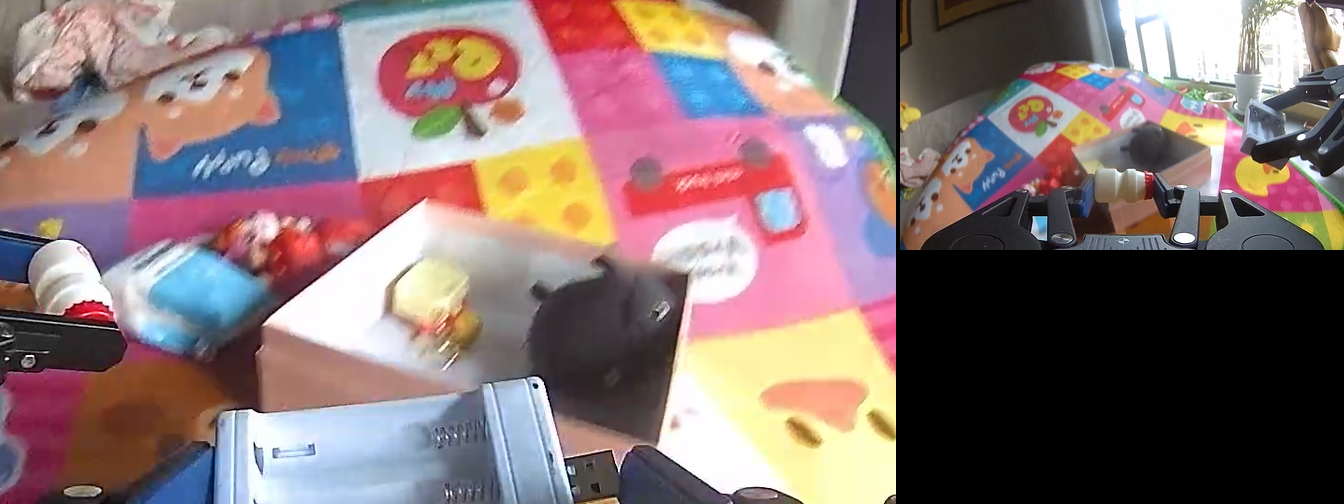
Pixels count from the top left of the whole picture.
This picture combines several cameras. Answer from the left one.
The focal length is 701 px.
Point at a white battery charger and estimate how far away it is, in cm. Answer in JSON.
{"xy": [396, 498], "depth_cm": 11.5}
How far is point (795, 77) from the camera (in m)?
0.66
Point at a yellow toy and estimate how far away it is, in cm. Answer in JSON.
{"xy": [434, 301], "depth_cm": 46.7}
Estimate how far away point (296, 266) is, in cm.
47.7
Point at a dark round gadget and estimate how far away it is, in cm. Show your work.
Position in the image: (597, 325)
Endpoints: (532, 320), (675, 333)
Size in pixels = sqrt((675 - 532)**2 + (333 - 320)**2) = 144 px
True size ~ 8.6 cm
Depth = focal length * true size / size in pixels = 701 * 8.6 / 144 = 41.9 cm
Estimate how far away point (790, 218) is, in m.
0.55
